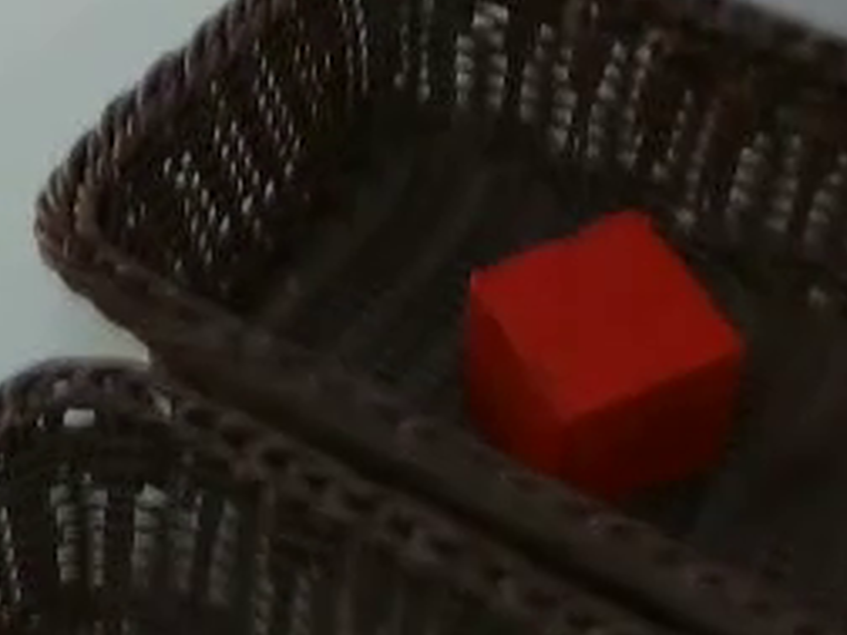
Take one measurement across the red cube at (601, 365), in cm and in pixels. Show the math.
Actual span ≈ 6.8 cm
Edge pixels: (547, 242), (653, 485)
Span in the image = √((653 − 547)² + (485 − 242)²) = 265 px
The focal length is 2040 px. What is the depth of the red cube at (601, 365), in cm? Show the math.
Distance from the camera = focal length × actual span ÷ span in the image = 2040 × 6.8 ÷ 265 = 52.3 cm
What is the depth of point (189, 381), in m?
0.50
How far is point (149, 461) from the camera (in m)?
0.49
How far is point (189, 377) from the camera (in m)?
0.50
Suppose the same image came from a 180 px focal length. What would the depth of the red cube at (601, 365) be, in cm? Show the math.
Distance from the camera = focal length × actual span ÷ span in the image = 180 × 6.8 ÷ 265 = 4.6 cm
